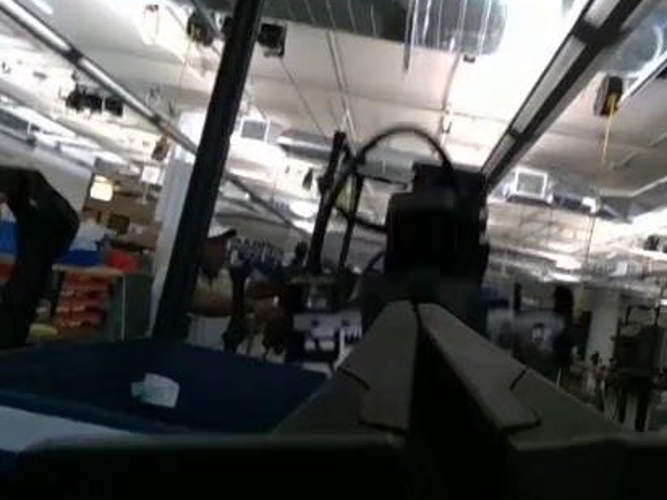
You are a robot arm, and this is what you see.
What's the z-distance of the surface at [530, 8] from the camera, in metres?
2.54

How far would I have to move to get from the surface at [339, 18] to the surface at [572, 240] in a straight line, in metres?
3.64

How far into the scene is the surface at [389, 25], counting from the camera, in metres?
2.93

Which of the surface at [413, 5] and the surface at [572, 240] is the camera farther from?
surface at [572, 240]

Let me know the depth of the surface at [420, 316]. Report lengths in metres.
0.10

what is distance between the surface at [530, 8] and the surface at [217, 125]
Report lengths in metres.
2.31

depth of the surface at [217, 125]
Report lengths in metres.
0.79

Give the 3D distance separating the surface at [420, 316] and the surface at [413, 5]. Report lengths in metres.
2.92

